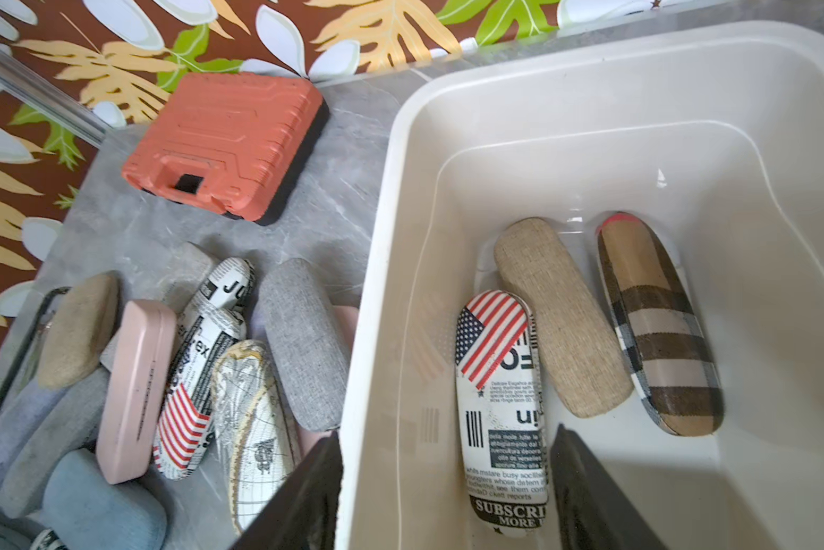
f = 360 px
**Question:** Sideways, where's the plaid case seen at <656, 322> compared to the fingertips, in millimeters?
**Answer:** right: 152 millimeters

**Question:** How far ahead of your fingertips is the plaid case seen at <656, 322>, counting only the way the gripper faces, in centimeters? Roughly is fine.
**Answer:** roughly 14 centimeters

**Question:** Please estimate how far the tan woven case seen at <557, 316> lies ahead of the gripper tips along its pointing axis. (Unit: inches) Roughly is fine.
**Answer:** roughly 7 inches

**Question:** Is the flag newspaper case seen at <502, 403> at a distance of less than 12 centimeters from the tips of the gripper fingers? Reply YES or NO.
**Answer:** NO

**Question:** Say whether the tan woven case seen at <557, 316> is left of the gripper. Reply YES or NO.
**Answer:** NO

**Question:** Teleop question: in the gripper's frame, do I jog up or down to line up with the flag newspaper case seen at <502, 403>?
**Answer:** down

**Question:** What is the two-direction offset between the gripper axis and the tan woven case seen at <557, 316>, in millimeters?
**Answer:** right: 96 millimeters, then down: 82 millimeters

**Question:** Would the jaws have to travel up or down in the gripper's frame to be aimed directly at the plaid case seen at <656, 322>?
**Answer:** down

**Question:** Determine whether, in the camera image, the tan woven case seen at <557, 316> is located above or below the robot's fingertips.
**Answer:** above

